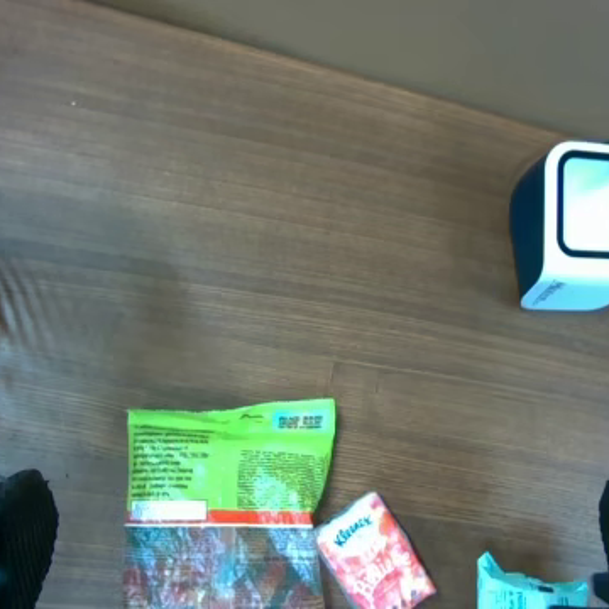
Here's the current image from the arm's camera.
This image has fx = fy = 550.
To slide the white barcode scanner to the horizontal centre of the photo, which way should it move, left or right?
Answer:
left
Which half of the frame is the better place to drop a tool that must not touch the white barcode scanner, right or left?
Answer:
left
